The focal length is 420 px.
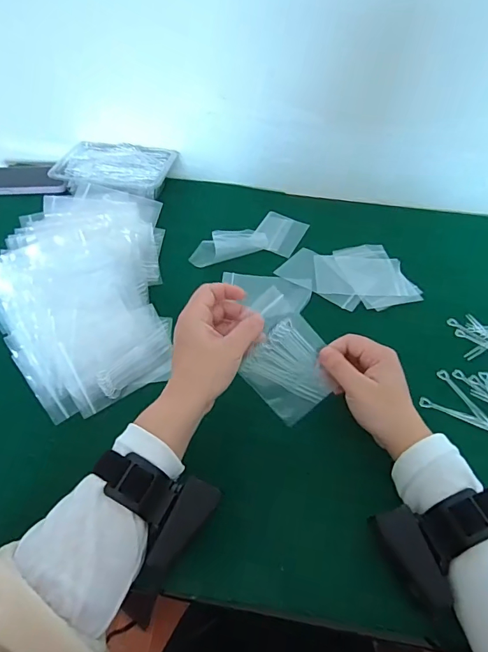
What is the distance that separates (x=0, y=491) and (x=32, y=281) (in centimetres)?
46.5

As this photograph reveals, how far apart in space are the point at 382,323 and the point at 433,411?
0.126 m

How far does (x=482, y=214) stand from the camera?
0.781 metres

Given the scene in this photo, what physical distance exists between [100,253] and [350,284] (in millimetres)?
318

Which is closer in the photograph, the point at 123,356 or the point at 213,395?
the point at 213,395

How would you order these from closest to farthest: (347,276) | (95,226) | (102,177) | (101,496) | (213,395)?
(101,496) < (213,395) < (95,226) < (347,276) < (102,177)

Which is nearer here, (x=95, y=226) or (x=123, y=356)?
(x=123, y=356)

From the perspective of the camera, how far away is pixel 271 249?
2.030 feet

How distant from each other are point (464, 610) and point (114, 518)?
10.20 inches

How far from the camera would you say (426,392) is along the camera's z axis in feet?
1.522

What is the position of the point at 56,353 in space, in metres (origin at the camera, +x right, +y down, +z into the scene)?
(-0.189, 0.028, 0.424)

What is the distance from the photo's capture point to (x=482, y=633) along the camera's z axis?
28.8 cm

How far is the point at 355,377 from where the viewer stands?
1.255ft

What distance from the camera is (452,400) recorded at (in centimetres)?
45.6

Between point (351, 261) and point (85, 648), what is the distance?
513mm

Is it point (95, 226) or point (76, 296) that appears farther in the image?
point (95, 226)

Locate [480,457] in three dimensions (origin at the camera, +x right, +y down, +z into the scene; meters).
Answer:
(0.230, 0.128, 0.411)

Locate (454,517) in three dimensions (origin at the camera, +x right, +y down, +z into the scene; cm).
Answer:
(15.7, 14.2, 31.4)

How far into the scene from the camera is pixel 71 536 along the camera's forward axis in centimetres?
29.0

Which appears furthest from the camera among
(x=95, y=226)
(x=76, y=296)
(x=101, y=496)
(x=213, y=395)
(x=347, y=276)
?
(x=347, y=276)

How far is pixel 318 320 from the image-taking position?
1.719ft

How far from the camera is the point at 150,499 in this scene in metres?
0.334

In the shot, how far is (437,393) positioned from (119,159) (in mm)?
576
